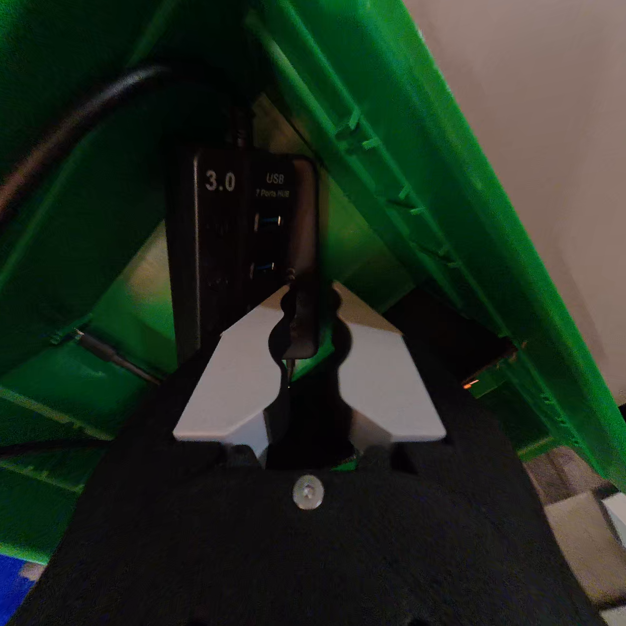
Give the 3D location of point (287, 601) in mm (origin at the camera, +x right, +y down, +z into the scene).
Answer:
(-4, 42, 38)

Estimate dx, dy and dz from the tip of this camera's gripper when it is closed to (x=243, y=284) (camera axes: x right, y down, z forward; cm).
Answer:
(-3.1, 0.2, -3.5)

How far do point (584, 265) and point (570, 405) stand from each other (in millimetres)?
122

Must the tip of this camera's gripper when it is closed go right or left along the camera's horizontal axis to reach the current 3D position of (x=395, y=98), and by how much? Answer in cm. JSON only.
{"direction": "right", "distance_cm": 1.6}

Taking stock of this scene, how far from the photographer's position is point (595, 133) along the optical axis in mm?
139

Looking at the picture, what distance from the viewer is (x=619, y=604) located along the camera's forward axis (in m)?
2.452

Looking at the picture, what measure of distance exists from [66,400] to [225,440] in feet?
0.497

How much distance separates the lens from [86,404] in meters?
0.158

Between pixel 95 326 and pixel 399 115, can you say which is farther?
pixel 95 326

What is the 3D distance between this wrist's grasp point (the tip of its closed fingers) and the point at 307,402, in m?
0.074

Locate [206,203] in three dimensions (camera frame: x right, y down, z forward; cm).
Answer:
(-3.8, -3.8, 9.3)

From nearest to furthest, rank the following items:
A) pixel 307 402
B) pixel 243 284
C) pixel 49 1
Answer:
pixel 49 1 < pixel 243 284 < pixel 307 402

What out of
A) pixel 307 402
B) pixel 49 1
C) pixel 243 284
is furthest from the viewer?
pixel 307 402

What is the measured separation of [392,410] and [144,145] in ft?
0.378

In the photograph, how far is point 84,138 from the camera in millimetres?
69

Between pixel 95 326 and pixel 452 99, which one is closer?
pixel 452 99

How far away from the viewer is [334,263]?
16.1 cm

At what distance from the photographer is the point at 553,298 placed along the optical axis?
0.066m

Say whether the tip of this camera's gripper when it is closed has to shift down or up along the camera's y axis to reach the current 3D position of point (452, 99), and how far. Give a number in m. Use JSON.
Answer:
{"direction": "up", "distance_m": 0.023}

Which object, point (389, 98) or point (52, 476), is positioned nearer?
point (389, 98)

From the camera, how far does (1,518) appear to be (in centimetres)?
11.2

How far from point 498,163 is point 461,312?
88mm

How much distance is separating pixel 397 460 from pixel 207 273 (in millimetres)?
89

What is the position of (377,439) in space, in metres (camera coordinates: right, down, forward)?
(0.016, 0.032, 0.067)

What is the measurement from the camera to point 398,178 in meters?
0.074

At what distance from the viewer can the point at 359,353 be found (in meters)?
0.088

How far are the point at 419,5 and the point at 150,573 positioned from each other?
0.199 meters
